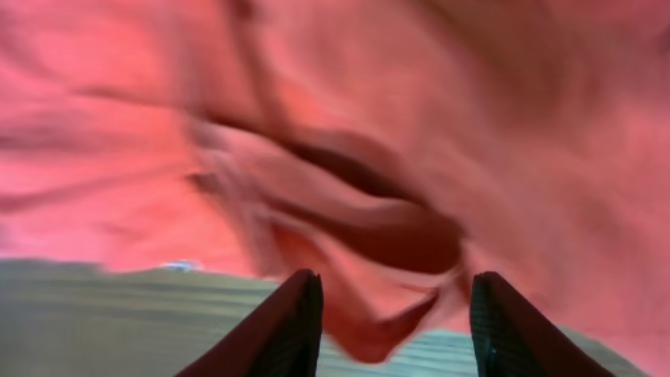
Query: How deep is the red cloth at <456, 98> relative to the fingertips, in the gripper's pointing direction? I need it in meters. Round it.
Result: about 0.10m
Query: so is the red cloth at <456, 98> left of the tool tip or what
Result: no
